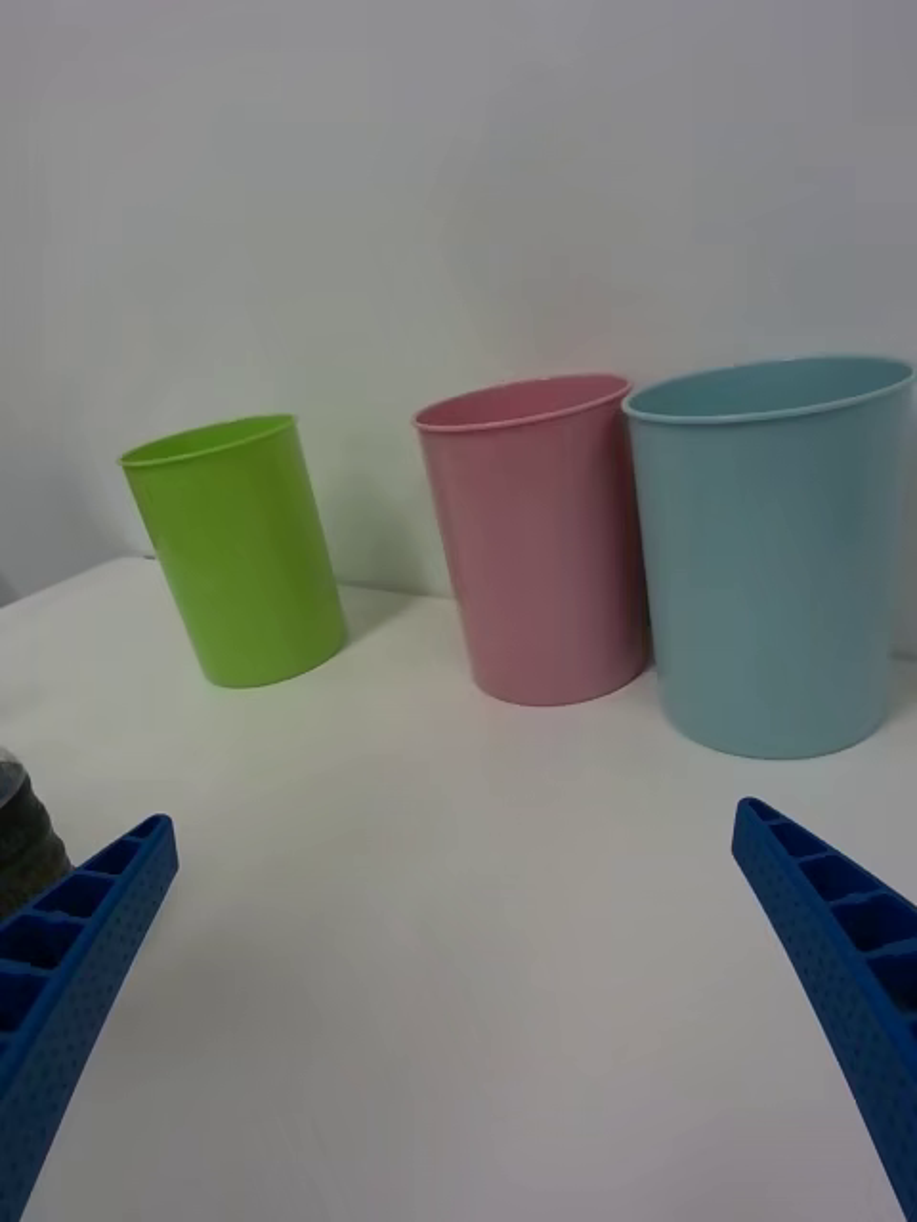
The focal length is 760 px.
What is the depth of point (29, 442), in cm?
122.9
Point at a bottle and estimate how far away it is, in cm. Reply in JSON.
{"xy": [29, 854], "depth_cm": 38.4}
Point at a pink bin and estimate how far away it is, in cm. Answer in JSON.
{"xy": [535, 516], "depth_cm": 51.7}
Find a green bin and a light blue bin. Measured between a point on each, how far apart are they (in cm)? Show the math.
Green bin: at (239, 537), depth ≈ 65.0 cm
Light blue bin: at (768, 531), depth ≈ 42.2 cm
Gap across the image ≈ 36.2 cm
Depth gap = 65.0 - 42.2 = 22.8 cm
Straight-line distance = √(gap across the image² + depth gap²) = √(36.2² + 22.8²) = 42.8 cm
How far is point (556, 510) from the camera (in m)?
0.515
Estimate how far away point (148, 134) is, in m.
0.771
